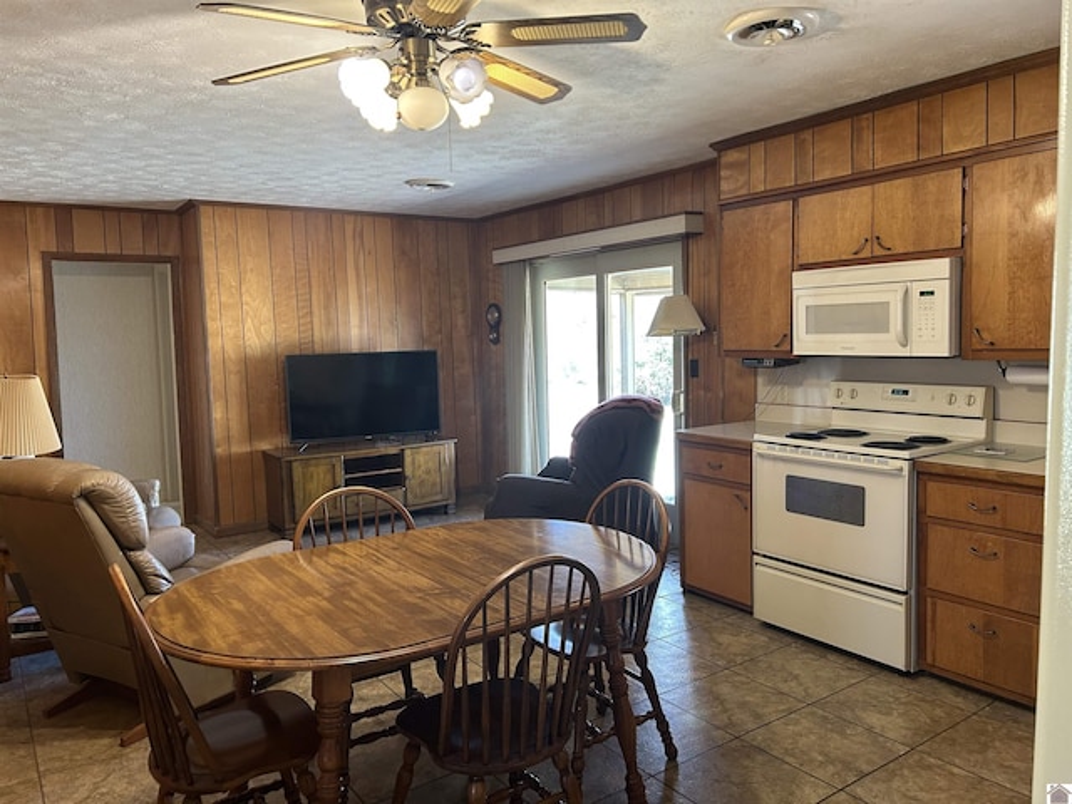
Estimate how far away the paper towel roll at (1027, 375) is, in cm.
328.1
